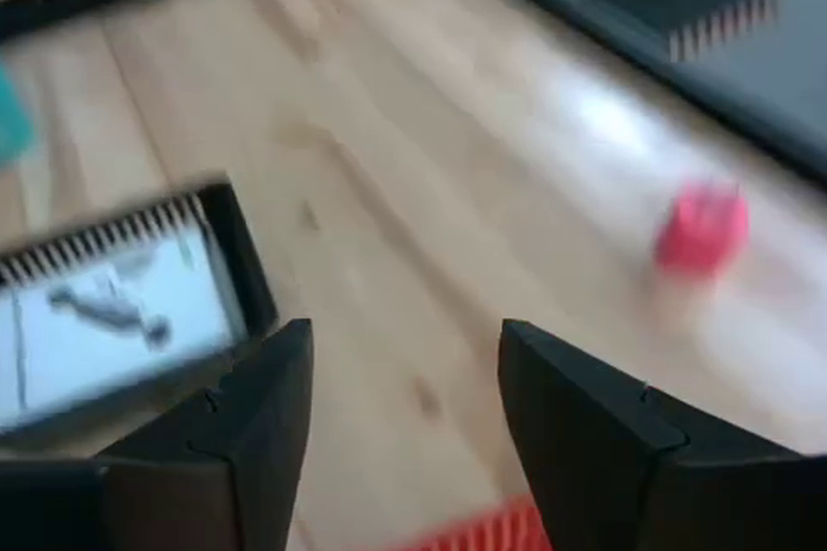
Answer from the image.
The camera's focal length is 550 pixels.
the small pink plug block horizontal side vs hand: right
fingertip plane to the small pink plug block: 17 cm
